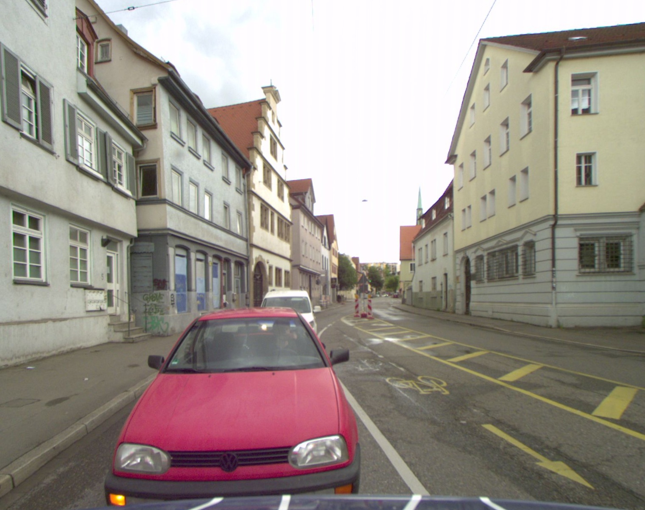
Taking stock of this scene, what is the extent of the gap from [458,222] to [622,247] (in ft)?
38.2

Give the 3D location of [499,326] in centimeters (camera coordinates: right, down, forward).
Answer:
(795, 335, 1828)

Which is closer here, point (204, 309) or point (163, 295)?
point (163, 295)

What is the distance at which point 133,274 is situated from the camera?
45.4 feet

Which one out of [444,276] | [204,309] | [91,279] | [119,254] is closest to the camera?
[91,279]

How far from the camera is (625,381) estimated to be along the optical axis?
7.46 metres

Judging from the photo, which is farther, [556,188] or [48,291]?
[556,188]

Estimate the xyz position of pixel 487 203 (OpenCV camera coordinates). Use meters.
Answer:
(9.24, -2.76, 23.75)

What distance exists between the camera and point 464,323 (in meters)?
20.5

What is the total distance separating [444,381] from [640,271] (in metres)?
13.7

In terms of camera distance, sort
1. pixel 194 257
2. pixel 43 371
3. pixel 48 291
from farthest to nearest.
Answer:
pixel 194 257, pixel 48 291, pixel 43 371

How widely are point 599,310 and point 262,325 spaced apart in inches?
662

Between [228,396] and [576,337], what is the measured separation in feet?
48.9

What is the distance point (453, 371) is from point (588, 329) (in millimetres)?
11197

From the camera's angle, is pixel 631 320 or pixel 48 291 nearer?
pixel 48 291

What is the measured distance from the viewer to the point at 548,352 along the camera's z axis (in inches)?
440

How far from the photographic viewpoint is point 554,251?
54.6 feet

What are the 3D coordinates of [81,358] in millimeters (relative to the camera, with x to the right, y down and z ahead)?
(-6138, 2597, 8950)

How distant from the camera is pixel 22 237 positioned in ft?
26.2

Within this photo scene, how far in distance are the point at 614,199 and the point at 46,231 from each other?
64.2 ft

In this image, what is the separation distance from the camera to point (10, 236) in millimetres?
7675

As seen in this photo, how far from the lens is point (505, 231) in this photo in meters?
20.6

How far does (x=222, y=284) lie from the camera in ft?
63.7
